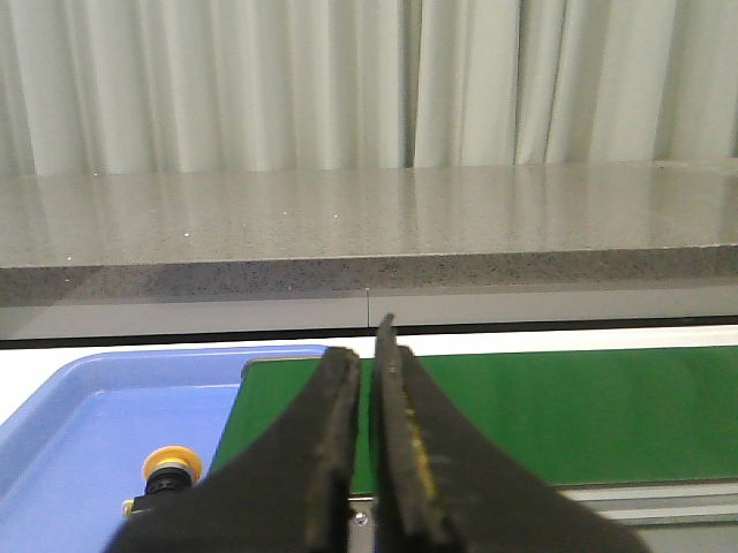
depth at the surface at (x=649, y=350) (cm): 44.9
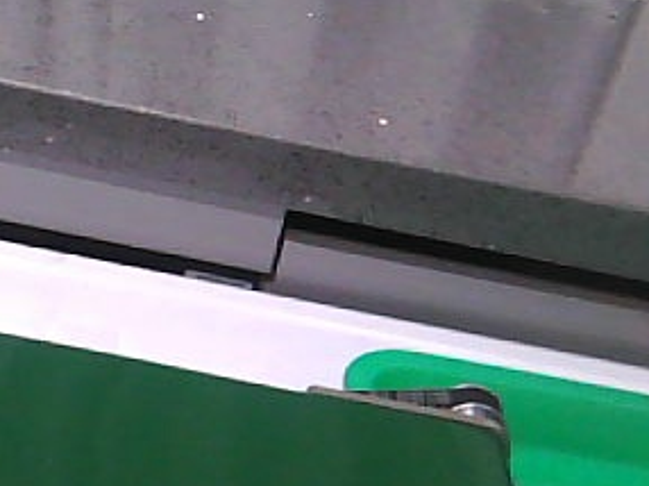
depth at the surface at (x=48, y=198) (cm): 58.5
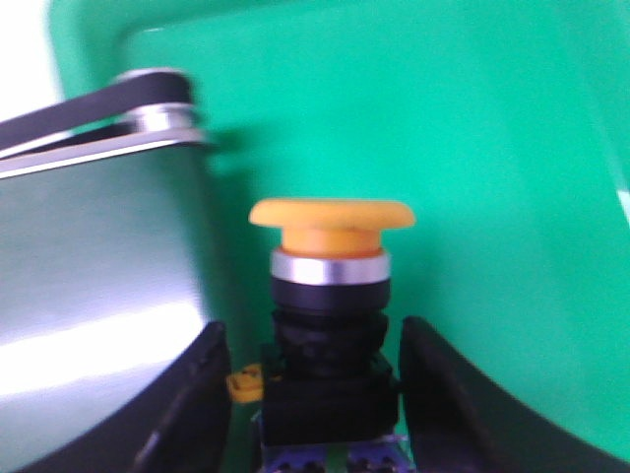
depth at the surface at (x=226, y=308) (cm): 15.0
